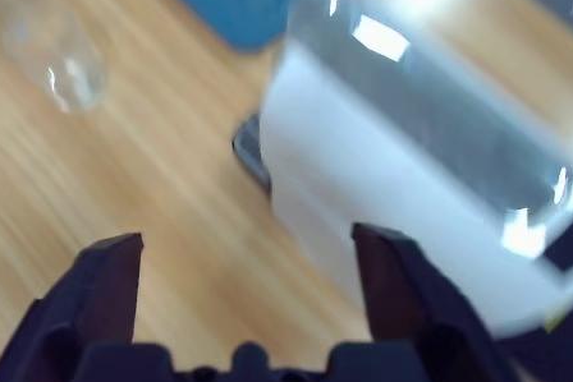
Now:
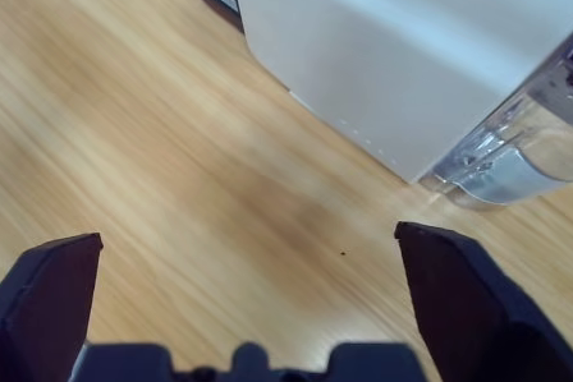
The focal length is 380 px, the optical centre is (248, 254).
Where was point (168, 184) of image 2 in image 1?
[189, 303]
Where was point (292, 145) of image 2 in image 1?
[293, 286]
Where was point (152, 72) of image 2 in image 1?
[188, 208]
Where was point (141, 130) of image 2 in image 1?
[173, 255]
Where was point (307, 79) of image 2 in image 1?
[312, 248]
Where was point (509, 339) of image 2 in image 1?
on the gripper
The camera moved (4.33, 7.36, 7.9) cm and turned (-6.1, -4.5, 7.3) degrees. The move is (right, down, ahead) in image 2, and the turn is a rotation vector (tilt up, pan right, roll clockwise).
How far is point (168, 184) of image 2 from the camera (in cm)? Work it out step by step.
Match in image 1: (189, 303)
Lens distortion: small
Without the rotation = (189, 303) rotated by (6.1, 4.5, -7.3) degrees = (224, 267)
Disparity in y = 267 − 184 = 83 px
Pixels from centre = 267 − 254 = 13 px
Depth = (focal length × move down − pixels from centre × move ahead) ÷ disparity = (380 × 7.36 − 13 × 7.9) ÷ 83 = (2796.8 − 102.7) ÷ 83 = 2694.1 ÷ 83 = 32.5 cm
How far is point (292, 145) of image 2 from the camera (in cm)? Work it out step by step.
Match in image 1: (293, 286)
Lens distortion: small
Without the rotation = (293, 286) rotated by (6.1, 4.5, -7.3) degrees = (325, 238)
Disparity in y = 238 − 145 = 93 px
Pixels from centre = 238 − 254 = -16 px
Depth = (focal length × move down − pixels from centre × move ahead) ÷ disparity = (380 × 7.36 − (-16) × 7.9) ÷ 93 = (2796.8 − (-126.4)) ÷ 93 = 2923.2 ÷ 93 = 31.4 cm
